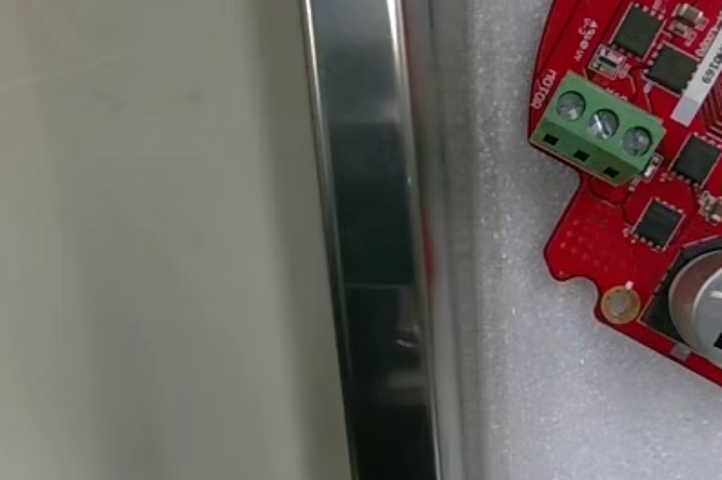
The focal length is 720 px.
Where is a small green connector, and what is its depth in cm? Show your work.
Location: (581, 122)
Opposite edges: (547, 104), (649, 160)
Size in the image = sqrt((649 - 547)^2 + (160 - 104)^2) = 116 px
Actual size ≈ 1.6 cm
Depth = focal length * actual size / size in the image = 720 * 1.6 / 116 = 9.9 cm
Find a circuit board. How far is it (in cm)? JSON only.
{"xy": [681, 215], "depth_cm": 10.7}
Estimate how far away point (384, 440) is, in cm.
9.2
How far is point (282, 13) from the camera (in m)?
0.107
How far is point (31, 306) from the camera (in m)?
0.116
